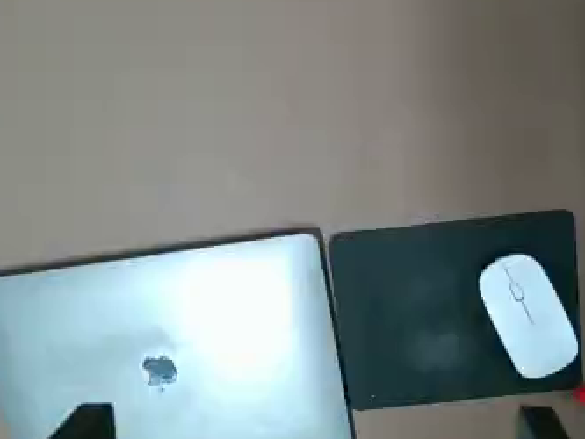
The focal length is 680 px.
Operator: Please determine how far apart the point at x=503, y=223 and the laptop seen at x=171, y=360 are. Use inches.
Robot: Approx. 12.1 inches.
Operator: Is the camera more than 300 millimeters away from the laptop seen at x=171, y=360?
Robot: Yes.
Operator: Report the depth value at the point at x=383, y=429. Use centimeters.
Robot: Approx. 61.1 centimeters.
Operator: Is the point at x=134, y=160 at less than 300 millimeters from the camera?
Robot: No.
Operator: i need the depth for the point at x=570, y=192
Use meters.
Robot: Approx. 0.547 meters.
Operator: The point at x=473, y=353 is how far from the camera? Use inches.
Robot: Approx. 22.9 inches.
